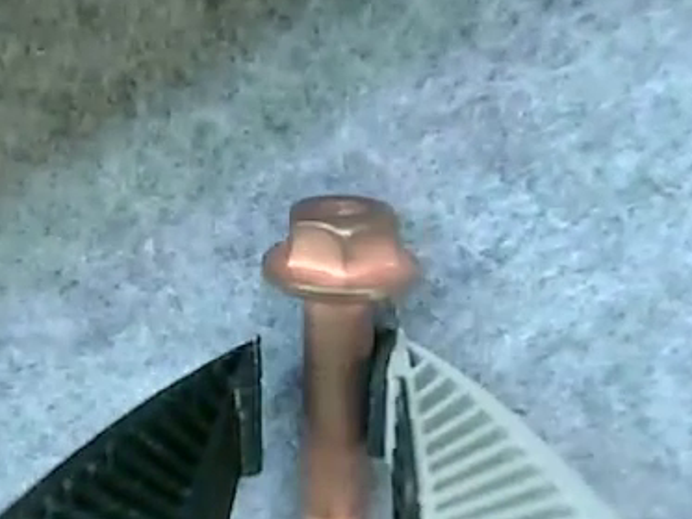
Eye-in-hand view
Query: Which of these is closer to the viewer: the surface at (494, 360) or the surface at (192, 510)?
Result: surface at (192, 510)
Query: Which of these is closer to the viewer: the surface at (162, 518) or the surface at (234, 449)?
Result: surface at (162, 518)
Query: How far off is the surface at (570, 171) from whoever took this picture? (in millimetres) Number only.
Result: 113
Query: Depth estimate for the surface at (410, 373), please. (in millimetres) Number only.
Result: 111
